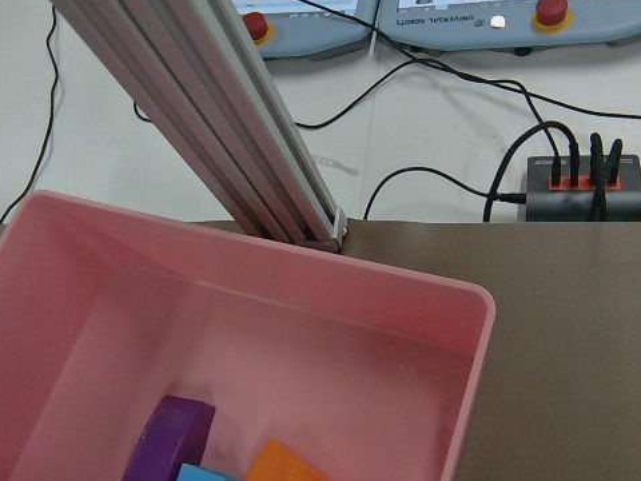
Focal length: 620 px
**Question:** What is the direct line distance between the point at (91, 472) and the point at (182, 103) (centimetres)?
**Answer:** I get 27.7 cm.

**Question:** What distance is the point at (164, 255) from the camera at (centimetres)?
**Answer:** The depth is 45.1 cm.

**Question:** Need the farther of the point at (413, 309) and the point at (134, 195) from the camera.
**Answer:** Looks like the point at (134, 195).

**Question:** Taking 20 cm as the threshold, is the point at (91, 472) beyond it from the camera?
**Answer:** Yes.

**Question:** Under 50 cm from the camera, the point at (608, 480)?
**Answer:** Yes.

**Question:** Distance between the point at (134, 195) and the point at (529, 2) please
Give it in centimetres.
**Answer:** Estimated: 45.7 cm.

